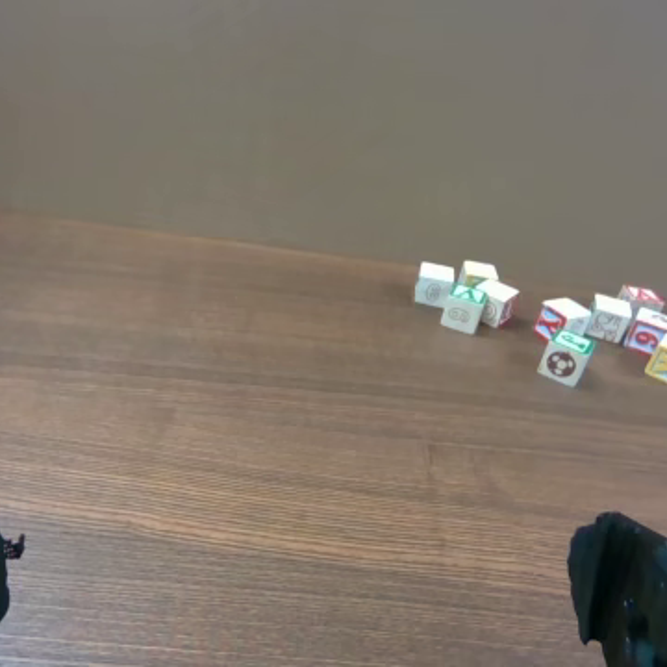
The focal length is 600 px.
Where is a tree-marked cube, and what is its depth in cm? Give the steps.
Location: (569, 349)
Opposite edges: (556, 380), (576, 334)
Size in the image = sqrt((576 - 556)^2 + (380 - 334)^2) = 50 px
Actual size ≈ 3.9 cm
Depth = focal length * actual size / size in the image = 600 * 3.9 / 50 = 46.8 cm
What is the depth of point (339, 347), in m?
0.471
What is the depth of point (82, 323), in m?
0.455
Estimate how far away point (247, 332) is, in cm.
47.3
